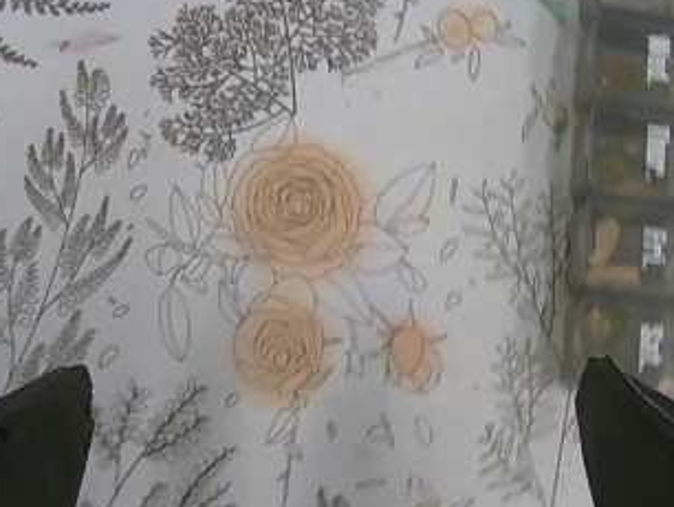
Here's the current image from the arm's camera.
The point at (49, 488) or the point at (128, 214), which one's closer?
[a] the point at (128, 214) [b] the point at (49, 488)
[b]
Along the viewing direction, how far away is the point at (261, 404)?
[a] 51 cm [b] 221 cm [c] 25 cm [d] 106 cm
[c]
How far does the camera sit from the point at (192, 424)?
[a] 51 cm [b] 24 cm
[b]
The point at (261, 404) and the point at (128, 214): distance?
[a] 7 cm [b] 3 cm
[a]
